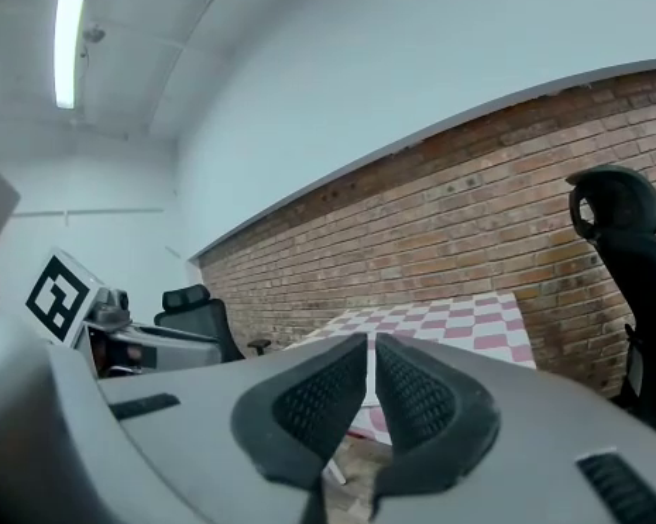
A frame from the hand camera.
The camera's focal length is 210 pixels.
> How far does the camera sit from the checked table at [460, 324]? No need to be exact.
57 cm
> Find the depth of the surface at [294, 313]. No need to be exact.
149 cm
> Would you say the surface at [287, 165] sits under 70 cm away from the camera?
No
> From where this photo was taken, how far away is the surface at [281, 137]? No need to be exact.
109 cm
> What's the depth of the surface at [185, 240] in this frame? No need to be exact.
253 cm
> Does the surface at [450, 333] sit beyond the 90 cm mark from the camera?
No
